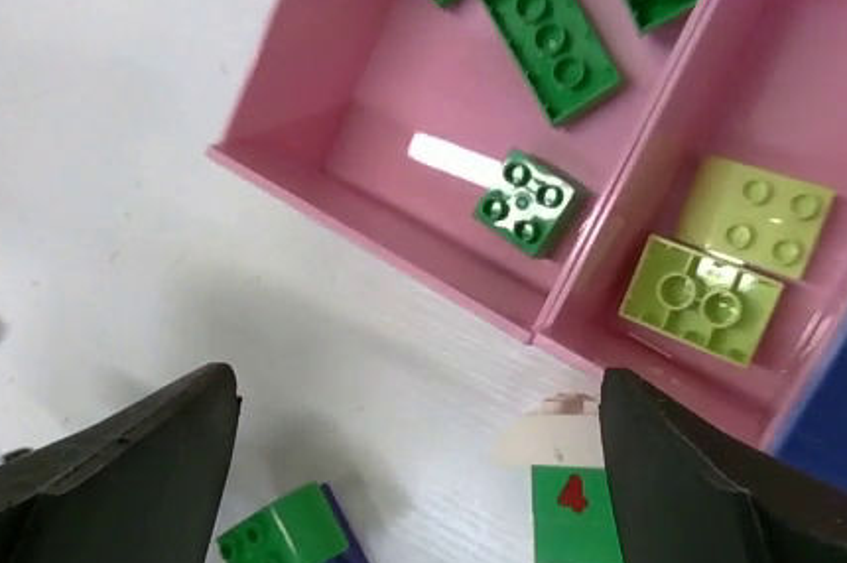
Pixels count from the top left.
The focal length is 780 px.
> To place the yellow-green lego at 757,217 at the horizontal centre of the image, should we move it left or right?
Left.
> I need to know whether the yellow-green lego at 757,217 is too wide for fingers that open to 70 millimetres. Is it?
No.
